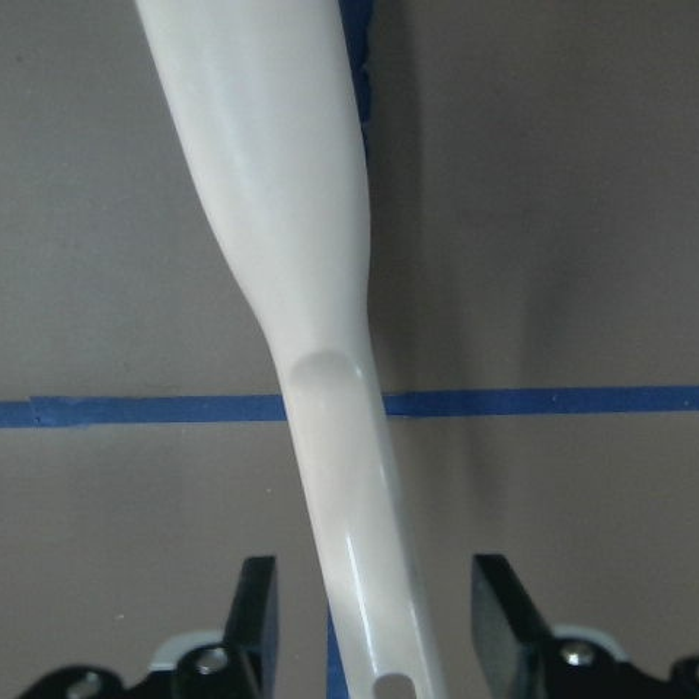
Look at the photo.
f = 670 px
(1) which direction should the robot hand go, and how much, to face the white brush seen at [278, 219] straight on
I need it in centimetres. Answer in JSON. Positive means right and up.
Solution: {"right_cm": -2.2, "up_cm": 8.8}
